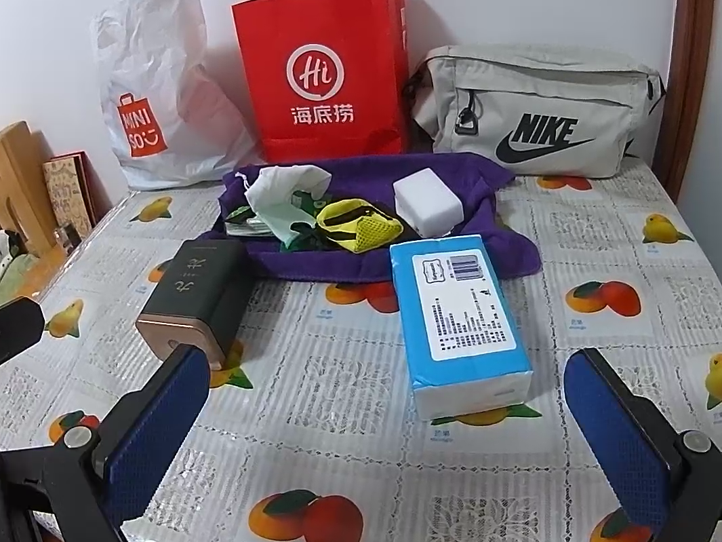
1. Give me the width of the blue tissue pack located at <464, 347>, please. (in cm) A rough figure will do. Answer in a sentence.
The blue tissue pack located at <464, 347> has a width of 9 cm.
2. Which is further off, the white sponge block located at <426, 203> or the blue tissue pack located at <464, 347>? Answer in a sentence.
Of the white sponge block located at <426, 203> and the blue tissue pack located at <464, 347>, the more distant from the viewpoint is the white sponge block.
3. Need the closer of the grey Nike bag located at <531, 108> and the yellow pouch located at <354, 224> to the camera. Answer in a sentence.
Of the grey Nike bag located at <531, 108> and the yellow pouch located at <354, 224>, the camera is closer to the yellow pouch.
